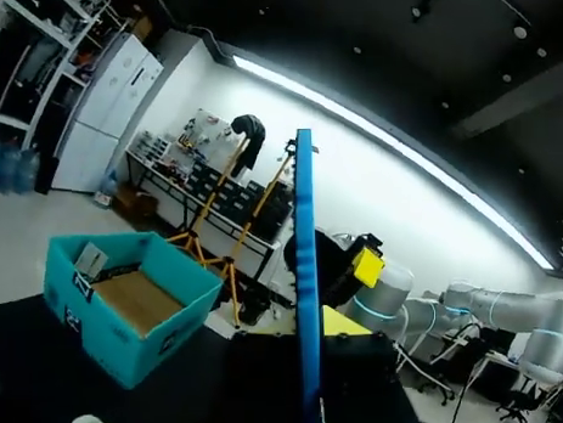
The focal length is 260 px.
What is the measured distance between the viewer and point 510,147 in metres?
2.271

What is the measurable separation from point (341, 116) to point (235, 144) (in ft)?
4.634

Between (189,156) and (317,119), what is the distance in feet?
5.969

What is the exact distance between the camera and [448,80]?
2219 mm

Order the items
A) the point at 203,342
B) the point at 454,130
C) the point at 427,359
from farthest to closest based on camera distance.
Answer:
the point at 427,359 → the point at 454,130 → the point at 203,342

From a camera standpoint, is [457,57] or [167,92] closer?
[457,57]

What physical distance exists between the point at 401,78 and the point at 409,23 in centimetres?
95.7

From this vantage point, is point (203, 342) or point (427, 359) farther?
point (427, 359)

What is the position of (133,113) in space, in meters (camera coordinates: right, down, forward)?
(-1.976, -1.257, 2.767)

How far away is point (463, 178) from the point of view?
2.599 m

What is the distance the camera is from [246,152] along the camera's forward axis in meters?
2.598

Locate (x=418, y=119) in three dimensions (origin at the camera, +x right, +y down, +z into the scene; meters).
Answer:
(1.738, -1.206, 2.807)

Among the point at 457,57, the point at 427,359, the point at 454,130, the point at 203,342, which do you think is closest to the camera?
the point at 203,342

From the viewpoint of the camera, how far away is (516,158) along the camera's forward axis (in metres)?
2.317

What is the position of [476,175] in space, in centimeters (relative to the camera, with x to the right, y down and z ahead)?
(257.0, -49.7, 267.2)

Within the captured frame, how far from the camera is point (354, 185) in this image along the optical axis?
3124mm

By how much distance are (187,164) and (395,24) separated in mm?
3056

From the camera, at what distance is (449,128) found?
102.05 inches

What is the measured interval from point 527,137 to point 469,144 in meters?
0.867

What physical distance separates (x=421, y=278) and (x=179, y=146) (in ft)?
12.579

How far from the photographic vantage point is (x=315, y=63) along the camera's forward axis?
302.0cm

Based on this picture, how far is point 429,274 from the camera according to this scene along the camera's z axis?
9.766 ft

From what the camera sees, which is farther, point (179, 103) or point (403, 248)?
point (179, 103)
